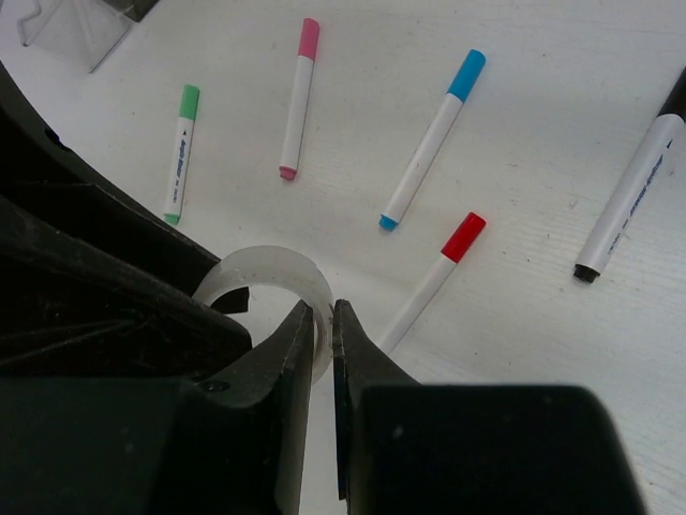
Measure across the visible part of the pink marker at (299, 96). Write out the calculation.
True size ≈ 12.4 cm
Edges: (287, 179), (312, 19)
Apparent size = √((312 − 287)² + (179 − 19)²) = 162 px
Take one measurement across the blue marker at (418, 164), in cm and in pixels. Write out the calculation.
True size ≈ 12.2 cm
Edges: (385, 227), (479, 53)
Apparent size = √((479 − 385)² + (227 − 53)²) = 198 px
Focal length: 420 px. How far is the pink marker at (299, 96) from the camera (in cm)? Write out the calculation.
Distance from the camera = focal length × true size ÷ apparent size = 420 × 12.4 ÷ 162 = 32.1 cm
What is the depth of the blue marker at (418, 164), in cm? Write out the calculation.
Distance from the camera = focal length × true size ÷ apparent size = 420 × 12.2 ÷ 198 = 25.9 cm
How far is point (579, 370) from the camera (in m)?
0.223
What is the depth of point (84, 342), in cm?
10.8
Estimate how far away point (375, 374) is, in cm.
8.3
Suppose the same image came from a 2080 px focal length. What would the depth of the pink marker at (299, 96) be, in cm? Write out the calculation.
Distance from the camera = focal length × true size ÷ apparent size = 2080 × 12.4 ÷ 162 = 159.2 cm
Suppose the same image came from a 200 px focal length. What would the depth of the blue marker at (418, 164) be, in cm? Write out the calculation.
Distance from the camera = focal length × true size ÷ apparent size = 200 × 12.2 ÷ 198 = 12.3 cm
